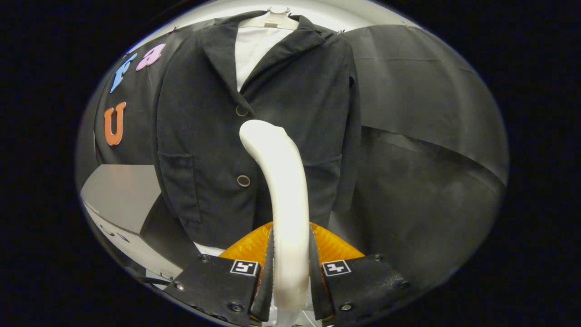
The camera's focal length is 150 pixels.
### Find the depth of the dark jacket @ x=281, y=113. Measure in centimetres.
From where the picture was taken, the dark jacket @ x=281, y=113 is about 20.6 centimetres away.

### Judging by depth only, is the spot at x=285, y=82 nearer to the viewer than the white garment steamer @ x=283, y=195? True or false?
false

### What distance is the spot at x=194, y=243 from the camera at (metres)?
The z-distance from the camera to the spot at x=194, y=243 is 0.231 metres.

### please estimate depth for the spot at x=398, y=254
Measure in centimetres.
Seen from the camera, the spot at x=398, y=254 lies at a depth of 37.8 centimetres.

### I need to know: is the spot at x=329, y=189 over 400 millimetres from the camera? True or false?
false

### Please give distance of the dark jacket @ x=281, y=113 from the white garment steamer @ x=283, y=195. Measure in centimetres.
The straight-line distance between the dark jacket @ x=281, y=113 and the white garment steamer @ x=283, y=195 is 14.9 centimetres.

